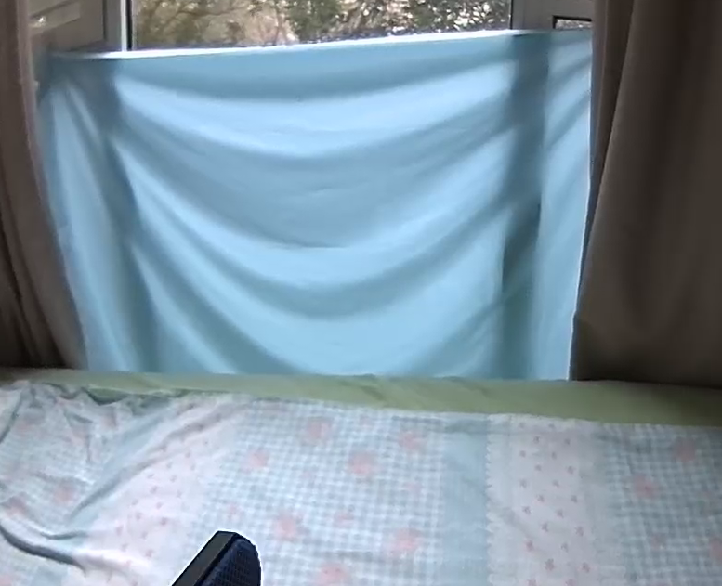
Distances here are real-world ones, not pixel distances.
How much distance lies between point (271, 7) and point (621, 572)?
1177 mm

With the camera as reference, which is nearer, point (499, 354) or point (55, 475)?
point (55, 475)

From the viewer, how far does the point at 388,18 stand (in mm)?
1045

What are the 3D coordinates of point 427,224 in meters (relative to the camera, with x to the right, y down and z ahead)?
(0.131, -0.139, 1.144)

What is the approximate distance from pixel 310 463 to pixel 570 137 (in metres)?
0.75

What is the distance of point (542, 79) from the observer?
3.259 ft

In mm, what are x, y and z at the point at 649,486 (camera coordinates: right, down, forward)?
(407, 274, 710)

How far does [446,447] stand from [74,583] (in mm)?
605

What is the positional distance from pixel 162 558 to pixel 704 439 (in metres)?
0.85

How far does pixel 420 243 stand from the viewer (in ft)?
3.81

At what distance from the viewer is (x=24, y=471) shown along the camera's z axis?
0.89 metres

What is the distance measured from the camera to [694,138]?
2.472 feet

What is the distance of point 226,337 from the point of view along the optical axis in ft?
4.37

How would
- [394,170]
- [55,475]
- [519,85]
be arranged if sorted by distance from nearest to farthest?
[55,475]
[519,85]
[394,170]

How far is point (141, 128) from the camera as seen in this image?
1179mm

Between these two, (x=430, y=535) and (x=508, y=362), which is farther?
(x=508, y=362)

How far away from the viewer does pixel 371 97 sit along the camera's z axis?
3.525 ft
